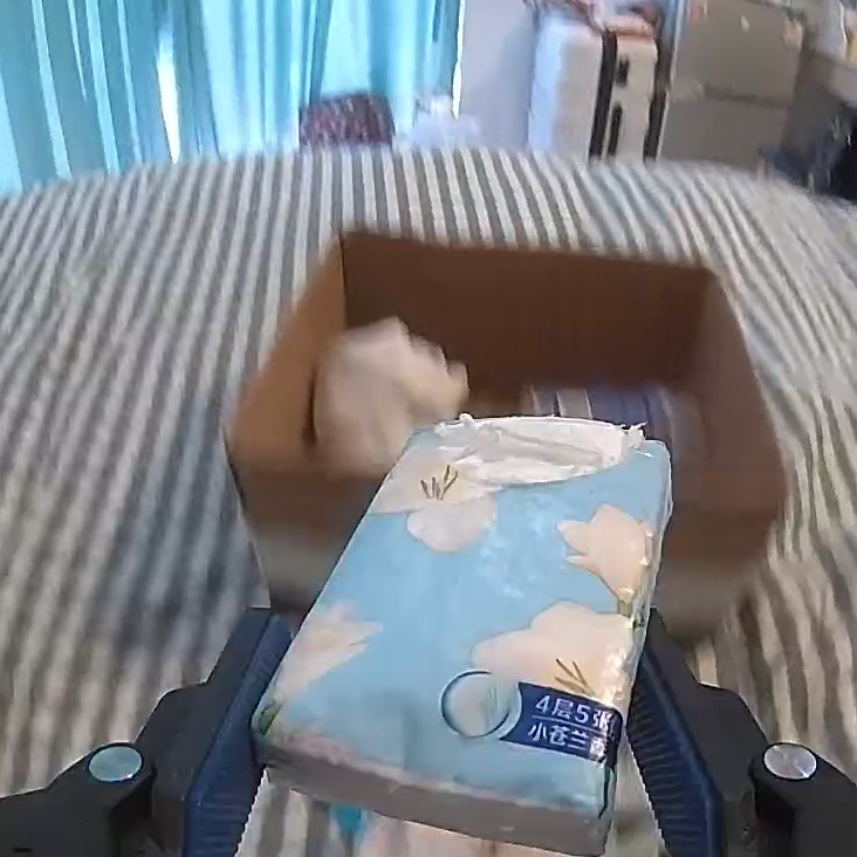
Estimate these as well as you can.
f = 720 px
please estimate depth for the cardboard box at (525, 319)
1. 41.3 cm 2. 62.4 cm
1

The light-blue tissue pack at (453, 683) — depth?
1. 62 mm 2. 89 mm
2

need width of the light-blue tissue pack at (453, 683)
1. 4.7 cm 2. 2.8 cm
1

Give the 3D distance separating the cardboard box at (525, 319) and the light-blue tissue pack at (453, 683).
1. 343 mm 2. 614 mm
1

